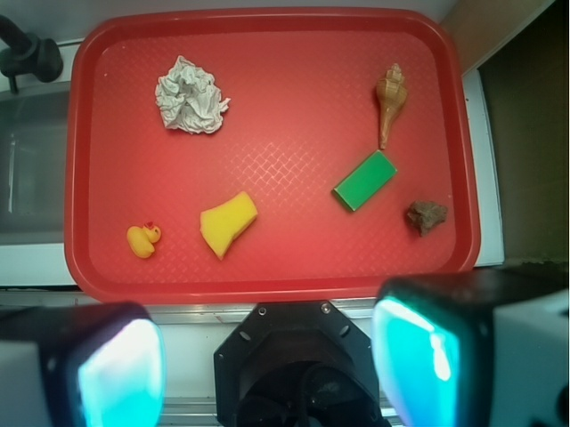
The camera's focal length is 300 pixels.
What's the range from the camera to the red tray at (294, 266), in mm? Just the number.
288

distance from camera to the white paper at (189, 97), in mm? Just the number.
286

400 mm: is the spot at (350, 177) farther than that from the camera?
no

In this picture, how far from the camera is the spot at (462, 214), in mm? Just the number.
290

how far away is the spot at (76, 198) from the camera in this shot
Answer in mm. Just the number.
282

closer one? the spot at (14, 285) / the spot at (557, 115)
spot at (557, 115)

